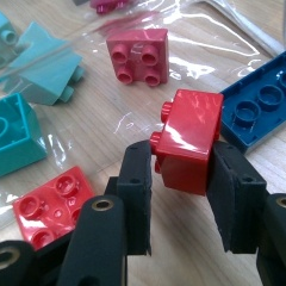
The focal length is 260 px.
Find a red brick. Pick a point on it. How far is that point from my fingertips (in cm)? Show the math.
Where the fingertips would meet: pixel (177, 158), depth ≈ 11.2 cm
Red brick: pixel (190, 138), depth ≈ 8.2 cm
Ahead = object depth - fingertip depth = 8.2 - 11.2 = -3.0 cm
Right of the fingertips ≈ 0.2 cm
Down from the fingertips ≈ -0.8 cm
Straight-line distance = √(ahead² + right² + down²) = √((-3.0)² + 0.2² + (-0.8)²) = 3.1 cm
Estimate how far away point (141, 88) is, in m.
0.155
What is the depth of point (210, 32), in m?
0.173
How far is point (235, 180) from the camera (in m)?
0.069
